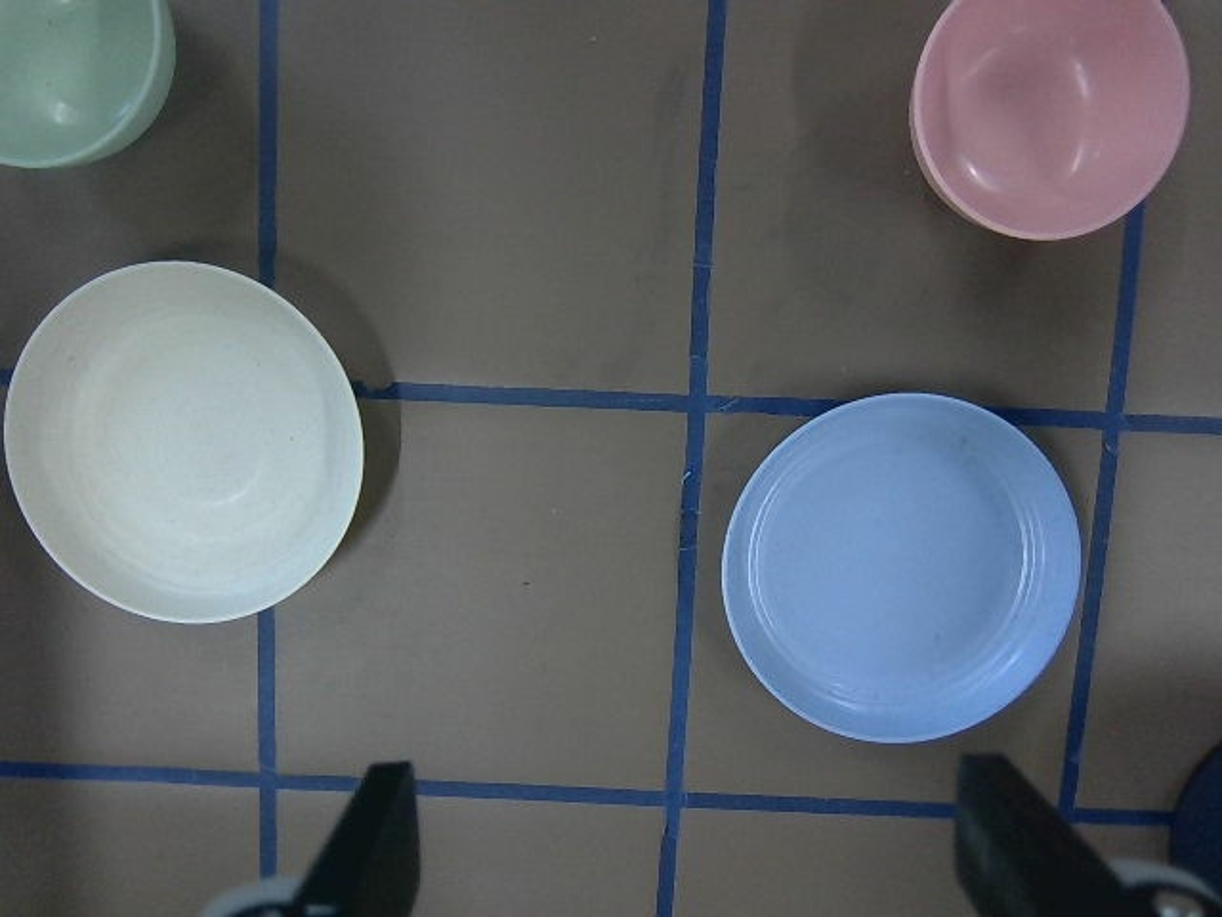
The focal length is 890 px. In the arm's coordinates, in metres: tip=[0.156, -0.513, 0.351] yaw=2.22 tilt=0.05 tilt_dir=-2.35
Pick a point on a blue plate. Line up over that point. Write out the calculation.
Blue plate: at (902, 562)
Where the gripper would land: (642, 519)
Offset right in the image ≈ 0.151 m
Offset up in the image ≈ -0.028 m
Image right, in the arm's axes = (cos(yaw), sin(yaw)) = (cos(2.22), sin(2.22)) = (-0.605, 0.797)
Image up, in the arm's axes = (-sin(yaw), cos(yaw)) = (-0.797, -0.605)
Move = offset right * image right + offset up * image up = 0.151 * (-0.605, 0.797) + (-0.028) * (-0.797, -0.605) = (-0.069, 0.137) m
Goal = tip + move = (0.156, -0.513) + (-0.069, 0.137) = (0.087, -0.376) m
Length of the move = sqrt((-0.069)^2 + 0.137^2) = 0.153 m
Lined up already (within 0.02 m)? 0.153 >= 0.02, so no
